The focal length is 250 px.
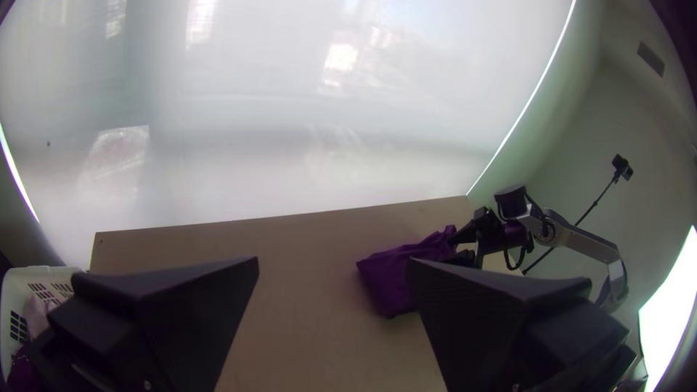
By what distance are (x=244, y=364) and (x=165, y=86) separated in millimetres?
534

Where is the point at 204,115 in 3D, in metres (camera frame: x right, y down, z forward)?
(-0.271, -0.184, 0.465)

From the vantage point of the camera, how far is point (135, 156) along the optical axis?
17.52 inches

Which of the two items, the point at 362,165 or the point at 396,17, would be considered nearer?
the point at 396,17

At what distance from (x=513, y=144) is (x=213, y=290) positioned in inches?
54.92

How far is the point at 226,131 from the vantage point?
1.688ft

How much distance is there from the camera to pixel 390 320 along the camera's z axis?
1.536 ft

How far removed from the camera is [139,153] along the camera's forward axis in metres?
0.445

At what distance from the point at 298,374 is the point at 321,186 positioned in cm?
53.2

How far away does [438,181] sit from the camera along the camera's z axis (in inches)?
39.04

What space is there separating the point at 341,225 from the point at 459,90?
557mm

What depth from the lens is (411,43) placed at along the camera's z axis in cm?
50.1

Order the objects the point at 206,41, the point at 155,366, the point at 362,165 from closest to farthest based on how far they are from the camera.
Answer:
the point at 155,366 < the point at 206,41 < the point at 362,165

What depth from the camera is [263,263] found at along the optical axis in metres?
0.487

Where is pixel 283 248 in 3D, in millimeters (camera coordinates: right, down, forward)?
(-102, 103, 527)

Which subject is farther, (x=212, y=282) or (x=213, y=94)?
(x=213, y=94)

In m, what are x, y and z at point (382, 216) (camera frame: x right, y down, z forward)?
(0.144, 0.044, 0.682)

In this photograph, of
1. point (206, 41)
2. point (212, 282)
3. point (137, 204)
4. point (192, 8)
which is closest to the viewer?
point (212, 282)

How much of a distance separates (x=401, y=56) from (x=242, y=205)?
0.587 metres

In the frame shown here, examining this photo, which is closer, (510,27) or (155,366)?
(155,366)

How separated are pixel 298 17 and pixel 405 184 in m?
0.690

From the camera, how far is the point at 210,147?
1.724 ft

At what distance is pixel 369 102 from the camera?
0.600 meters
